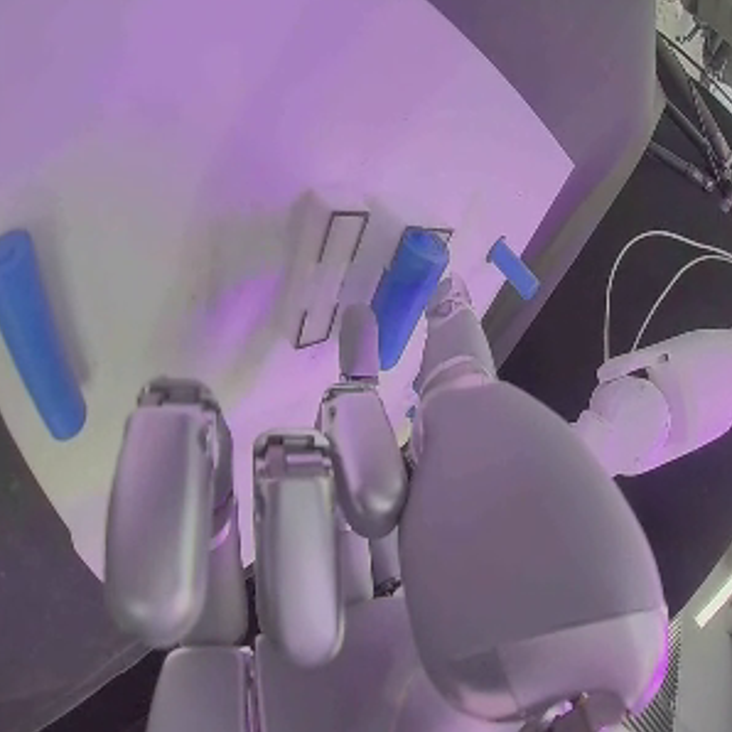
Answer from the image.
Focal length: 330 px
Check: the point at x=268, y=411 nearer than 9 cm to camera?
No
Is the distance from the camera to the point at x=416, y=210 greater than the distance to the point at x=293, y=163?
Yes
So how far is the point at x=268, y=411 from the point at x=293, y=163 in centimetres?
10.6
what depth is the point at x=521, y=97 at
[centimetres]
14.6
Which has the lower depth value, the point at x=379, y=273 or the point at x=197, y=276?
point at x=197, y=276
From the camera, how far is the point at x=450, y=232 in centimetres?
15.2
